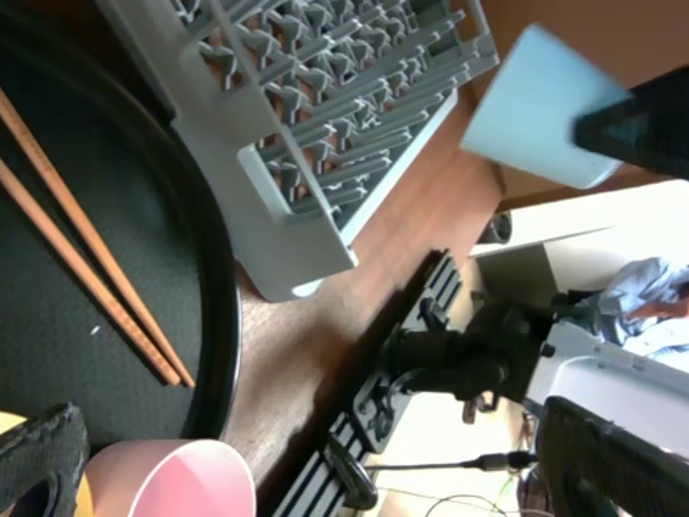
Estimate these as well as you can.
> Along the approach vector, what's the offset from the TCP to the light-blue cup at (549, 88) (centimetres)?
19.8 centimetres
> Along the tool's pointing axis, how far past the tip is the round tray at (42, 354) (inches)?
5.6 inches
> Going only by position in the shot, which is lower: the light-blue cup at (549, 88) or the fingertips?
the fingertips
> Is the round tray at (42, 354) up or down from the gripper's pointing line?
down
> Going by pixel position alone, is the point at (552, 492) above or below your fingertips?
below
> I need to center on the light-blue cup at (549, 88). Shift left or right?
right
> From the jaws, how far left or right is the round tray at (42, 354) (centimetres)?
15.4 centimetres to the left
